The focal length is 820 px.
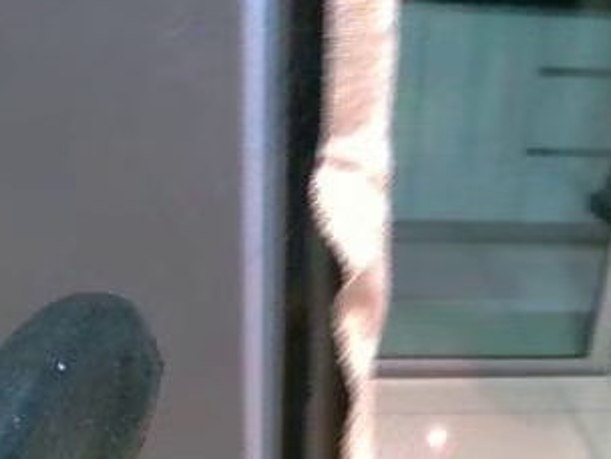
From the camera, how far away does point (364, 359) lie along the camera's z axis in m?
0.27

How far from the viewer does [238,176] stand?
0.24m

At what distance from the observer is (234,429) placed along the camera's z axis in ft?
0.91

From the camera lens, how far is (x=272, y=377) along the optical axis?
0.886 feet

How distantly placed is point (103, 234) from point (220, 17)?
0.07 m

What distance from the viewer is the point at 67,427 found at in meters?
0.07

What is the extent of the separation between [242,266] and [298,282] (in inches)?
0.83

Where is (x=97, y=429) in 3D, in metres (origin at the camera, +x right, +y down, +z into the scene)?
(-0.020, 0.020, 0.080)

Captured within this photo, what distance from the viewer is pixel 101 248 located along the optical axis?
249mm

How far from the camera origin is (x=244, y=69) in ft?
0.74

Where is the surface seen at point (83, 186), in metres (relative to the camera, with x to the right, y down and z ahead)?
(-0.064, -0.012, 0.240)

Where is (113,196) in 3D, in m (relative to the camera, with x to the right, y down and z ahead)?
(-0.056, -0.009, 0.242)

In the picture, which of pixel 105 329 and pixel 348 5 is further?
pixel 348 5

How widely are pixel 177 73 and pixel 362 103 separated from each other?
55mm

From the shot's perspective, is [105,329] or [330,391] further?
[330,391]

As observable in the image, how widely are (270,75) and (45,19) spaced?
0.200 feet

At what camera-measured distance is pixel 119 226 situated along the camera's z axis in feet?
0.81

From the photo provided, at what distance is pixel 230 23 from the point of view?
0.22 metres

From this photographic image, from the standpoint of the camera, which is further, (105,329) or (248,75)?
(248,75)

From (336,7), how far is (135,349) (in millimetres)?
158

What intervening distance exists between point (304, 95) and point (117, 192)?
2.42 inches
